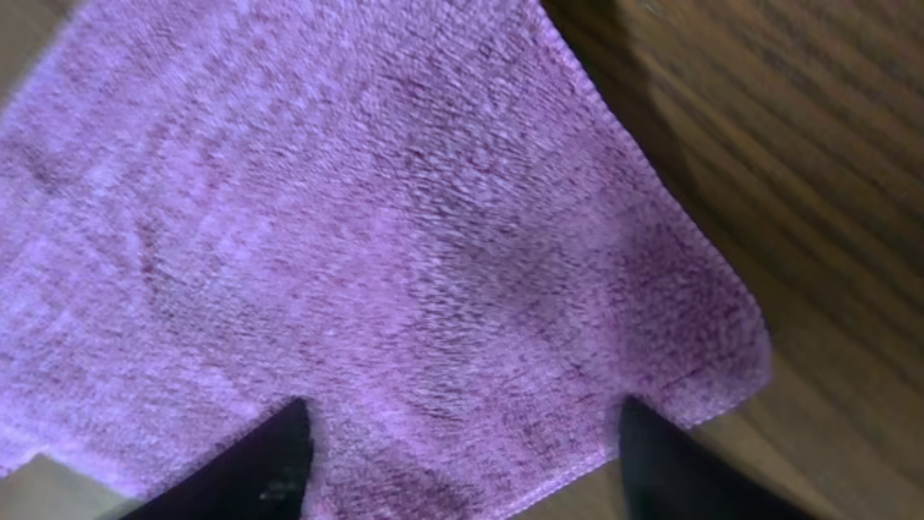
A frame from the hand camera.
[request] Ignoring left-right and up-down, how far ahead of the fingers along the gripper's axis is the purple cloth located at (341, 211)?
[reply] Counting only the direction the gripper points, the purple cloth located at (341, 211) is ahead of the jaw tips by 2.4 inches.
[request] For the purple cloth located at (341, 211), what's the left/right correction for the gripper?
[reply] The left/right displacement of the purple cloth located at (341, 211) relative to the tool tip is 1.4 inches left.
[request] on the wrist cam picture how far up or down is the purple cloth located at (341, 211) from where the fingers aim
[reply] Seen from the wrist camera, the purple cloth located at (341, 211) sits off the gripper axis vertically, at 1.0 inches up.
